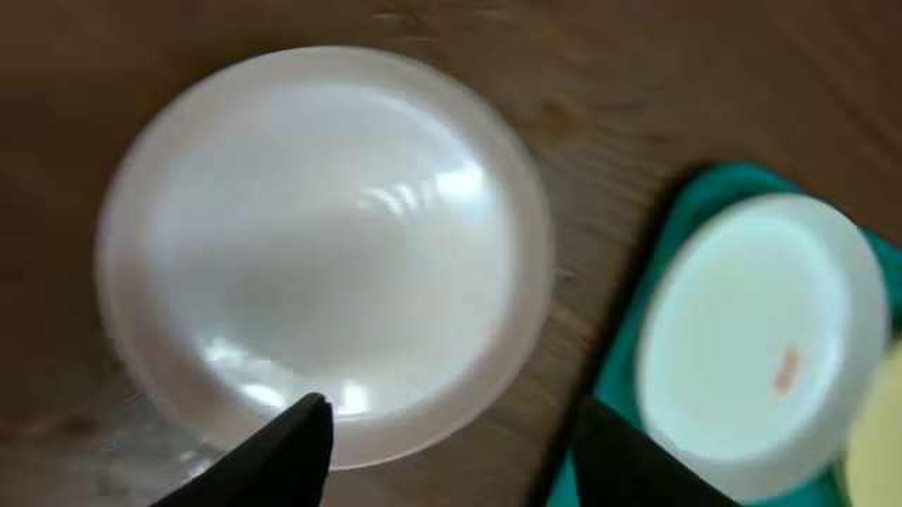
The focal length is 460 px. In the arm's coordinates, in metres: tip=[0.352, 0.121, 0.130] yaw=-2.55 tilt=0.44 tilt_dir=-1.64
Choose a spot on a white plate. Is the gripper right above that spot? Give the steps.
White plate: pixel (324, 259)
Going straight down, the gripper lands at: (371, 293)
Error right in the picture ~ -0.023 m
Error up in the picture ~ 0.016 m
Picture right, in the arm's axes = (cos(yaw), sin(yaw)) = (cos(-2.55), sin(-2.55)) = (-0.830, -0.558)
Picture up, in the arm's axes = (-sin(yaw), cos(yaw)) = (0.558, -0.830)
Move = error right * picture right + error up * picture up = -0.023 * (-0.830, -0.558) + 0.016 * (0.558, -0.830) = (0.028, 0.000) m
Target = tip + move = (0.352, 0.121) + (0.028, 0.000) = (0.380, 0.121) m
Distance to move = sqrt(0.028**2 + 0.000**2) = 0.028 m
Lined up (within 0.02 m)? 0.028 >= 0.02, so no
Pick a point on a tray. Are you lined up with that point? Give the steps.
Tray: pixel (730, 182)
Going straight down, the gripper lands at: (371, 293)
Error right in the picture ~ 0.205 m
Error up in the picture ~ 0.060 m
Picture right, in the arm's axes = (cos(yaw), sin(yaw)) = (cos(-2.55), sin(-2.55)) = (-0.830, -0.558)
Picture up, in the arm's axes = (-sin(yaw), cos(yaw)) = (0.558, -0.830)
Move = error right * picture right + error up * picture up = 0.205 * (-0.830, -0.558) + 0.060 * (0.558, -0.830) = (-0.137, -0.164) m
Target = tip + move = (0.352, 0.121) + (-0.137, -0.164) = (0.215, -0.043) m
Distance to move = sqrt((-0.137)**2 + (-0.164)**2) = 0.214 m
Lined up (within 0.02 m)? 0.214 >= 0.02, so no
